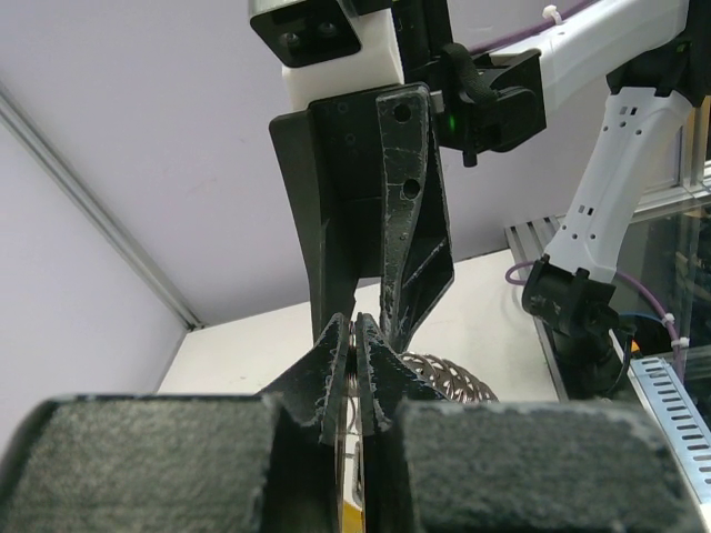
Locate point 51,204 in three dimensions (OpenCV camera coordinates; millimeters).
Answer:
(-544, -118, 771)

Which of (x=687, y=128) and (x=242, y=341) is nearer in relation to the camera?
(x=687, y=128)

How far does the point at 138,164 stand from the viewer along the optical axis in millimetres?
776

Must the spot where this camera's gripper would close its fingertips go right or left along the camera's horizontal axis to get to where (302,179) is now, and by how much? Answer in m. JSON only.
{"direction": "left", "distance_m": 0.026}

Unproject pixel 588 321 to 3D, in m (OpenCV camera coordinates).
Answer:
(0.249, 0.054, 0.463)

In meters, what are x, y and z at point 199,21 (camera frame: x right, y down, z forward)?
(-0.224, -0.357, 0.617)

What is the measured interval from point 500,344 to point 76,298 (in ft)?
2.365

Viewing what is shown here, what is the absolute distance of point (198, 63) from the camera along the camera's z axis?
0.656 m

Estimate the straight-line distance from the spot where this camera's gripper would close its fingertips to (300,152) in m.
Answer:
0.098

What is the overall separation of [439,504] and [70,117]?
0.897 meters

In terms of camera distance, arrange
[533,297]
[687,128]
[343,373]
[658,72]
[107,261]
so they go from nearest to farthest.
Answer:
[343,373] < [658,72] < [533,297] < [687,128] < [107,261]

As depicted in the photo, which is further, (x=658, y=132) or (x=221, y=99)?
(x=221, y=99)

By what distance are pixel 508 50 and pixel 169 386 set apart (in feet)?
2.650

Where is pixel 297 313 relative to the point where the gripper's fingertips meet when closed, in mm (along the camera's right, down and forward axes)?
(-115, 66, 708)

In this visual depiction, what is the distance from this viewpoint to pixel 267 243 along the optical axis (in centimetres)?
86.3

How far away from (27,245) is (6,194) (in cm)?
8.7

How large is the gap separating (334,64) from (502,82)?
0.489 ft

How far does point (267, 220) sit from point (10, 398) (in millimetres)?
482

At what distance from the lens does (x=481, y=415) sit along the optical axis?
34 mm

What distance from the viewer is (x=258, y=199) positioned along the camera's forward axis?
801 mm

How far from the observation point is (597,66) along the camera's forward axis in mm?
347

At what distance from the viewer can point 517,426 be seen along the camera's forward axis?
0.108ft

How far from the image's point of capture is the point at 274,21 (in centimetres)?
18.0

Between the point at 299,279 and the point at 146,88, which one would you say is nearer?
the point at 146,88

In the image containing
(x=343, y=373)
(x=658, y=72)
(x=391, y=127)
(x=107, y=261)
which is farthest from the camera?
(x=107, y=261)

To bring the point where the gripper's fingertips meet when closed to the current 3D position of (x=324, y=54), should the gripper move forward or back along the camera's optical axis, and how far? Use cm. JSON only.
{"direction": "forward", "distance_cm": 5.0}

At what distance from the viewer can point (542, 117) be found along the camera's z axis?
31.0 centimetres
